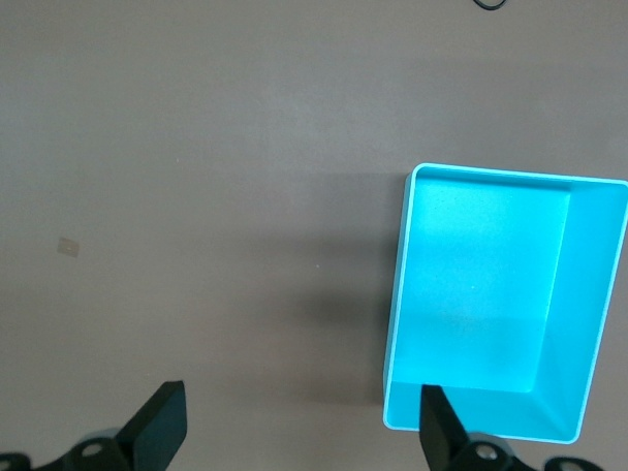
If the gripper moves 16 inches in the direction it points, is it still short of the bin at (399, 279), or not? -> nope
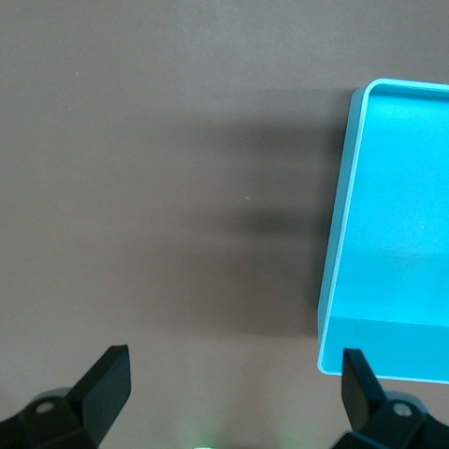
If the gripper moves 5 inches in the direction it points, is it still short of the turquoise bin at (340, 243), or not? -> yep
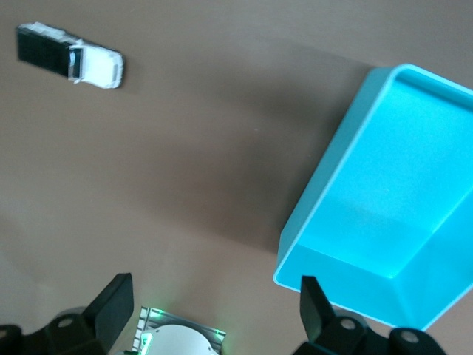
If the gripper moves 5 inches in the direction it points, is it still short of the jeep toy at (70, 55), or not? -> yep
